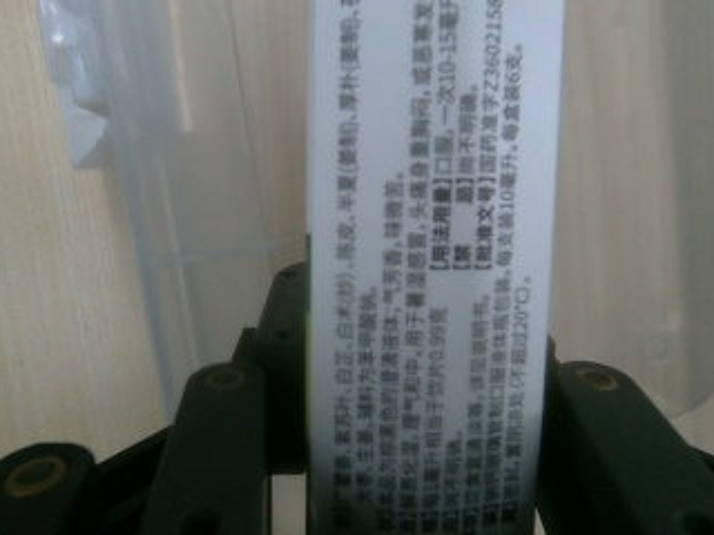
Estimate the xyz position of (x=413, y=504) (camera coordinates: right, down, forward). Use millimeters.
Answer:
(8, 34, 70)

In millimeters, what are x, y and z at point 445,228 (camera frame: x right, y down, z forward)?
(11, -5, 64)

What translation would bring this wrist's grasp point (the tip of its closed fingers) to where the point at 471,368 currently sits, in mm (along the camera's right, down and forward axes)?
(12, 5, -45)

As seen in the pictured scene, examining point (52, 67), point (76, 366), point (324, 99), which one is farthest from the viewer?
point (76, 366)

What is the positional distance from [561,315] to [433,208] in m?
0.161

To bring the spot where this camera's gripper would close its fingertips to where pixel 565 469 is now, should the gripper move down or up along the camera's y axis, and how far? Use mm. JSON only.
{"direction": "down", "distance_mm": 20}

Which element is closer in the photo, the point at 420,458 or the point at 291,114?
the point at 420,458

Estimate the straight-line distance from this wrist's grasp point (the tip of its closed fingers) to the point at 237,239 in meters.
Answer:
0.098

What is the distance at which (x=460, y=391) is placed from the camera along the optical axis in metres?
0.068

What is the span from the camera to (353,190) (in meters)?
0.063

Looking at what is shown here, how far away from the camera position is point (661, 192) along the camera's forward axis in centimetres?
19.9

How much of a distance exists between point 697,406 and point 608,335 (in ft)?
0.175

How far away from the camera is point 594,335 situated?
0.207 m

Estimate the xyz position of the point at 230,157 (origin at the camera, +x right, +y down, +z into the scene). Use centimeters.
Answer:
(-5.0, -4.3, 18.8)

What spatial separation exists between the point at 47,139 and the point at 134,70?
0.146ft

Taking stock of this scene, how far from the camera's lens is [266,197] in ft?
0.627

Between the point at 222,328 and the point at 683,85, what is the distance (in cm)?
20.7

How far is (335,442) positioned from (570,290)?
0.163 metres

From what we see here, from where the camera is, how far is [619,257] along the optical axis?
0.202 m

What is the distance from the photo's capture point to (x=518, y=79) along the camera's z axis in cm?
6.2

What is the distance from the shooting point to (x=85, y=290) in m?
0.192

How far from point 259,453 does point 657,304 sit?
201 millimetres

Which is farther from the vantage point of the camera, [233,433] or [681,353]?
[681,353]

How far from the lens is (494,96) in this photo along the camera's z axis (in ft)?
0.205

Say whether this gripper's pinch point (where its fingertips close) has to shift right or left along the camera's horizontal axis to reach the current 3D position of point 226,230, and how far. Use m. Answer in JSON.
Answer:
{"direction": "left", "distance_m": 0.056}

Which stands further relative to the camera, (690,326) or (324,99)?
(690,326)

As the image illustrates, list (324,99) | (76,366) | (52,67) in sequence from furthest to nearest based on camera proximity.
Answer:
(76,366) → (52,67) → (324,99)
